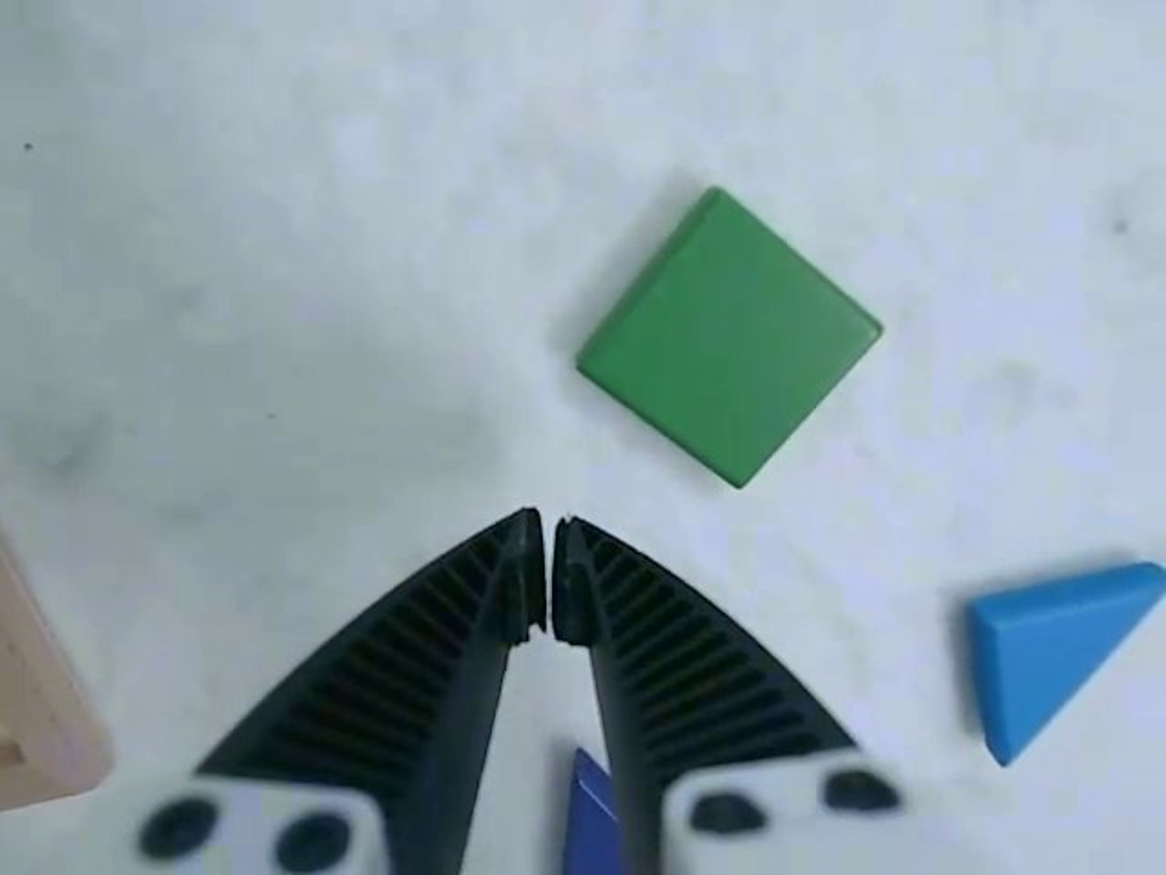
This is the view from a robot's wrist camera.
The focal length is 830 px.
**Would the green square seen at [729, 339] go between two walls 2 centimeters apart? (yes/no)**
no

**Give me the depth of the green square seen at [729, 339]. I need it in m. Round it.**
around 0.13 meters

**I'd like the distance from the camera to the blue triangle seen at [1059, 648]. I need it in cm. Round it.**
around 15 centimeters

